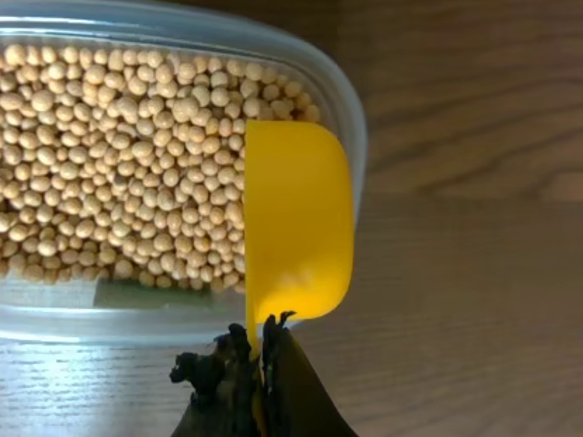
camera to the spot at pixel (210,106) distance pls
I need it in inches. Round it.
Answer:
6
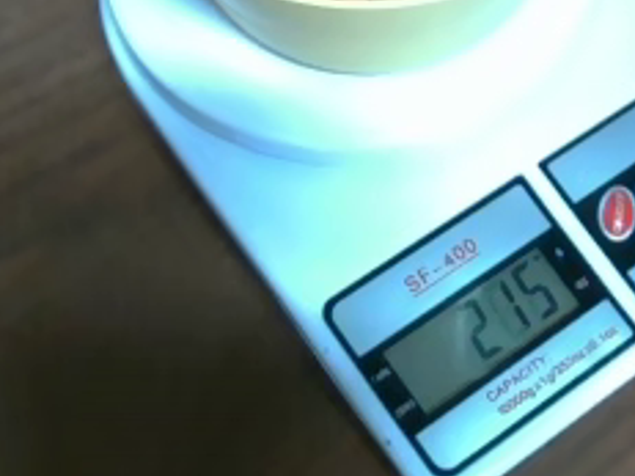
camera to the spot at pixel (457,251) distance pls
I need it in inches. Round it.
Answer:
9
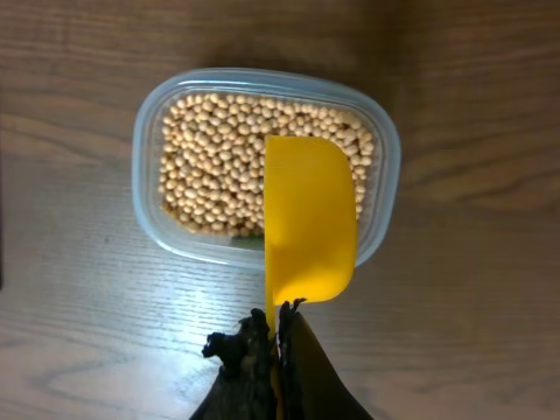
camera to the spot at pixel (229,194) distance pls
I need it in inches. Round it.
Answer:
10
